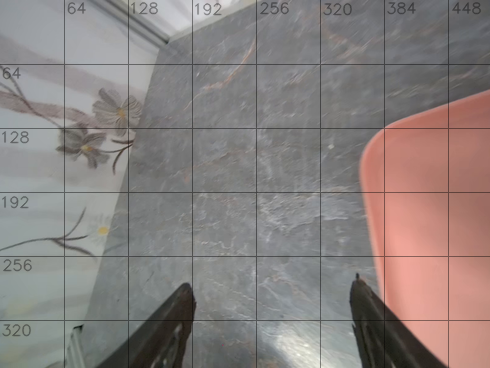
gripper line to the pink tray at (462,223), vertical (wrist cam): Up 0.1 inches
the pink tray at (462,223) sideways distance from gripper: Right 4.9 inches
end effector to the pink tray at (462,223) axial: 1.7 inches
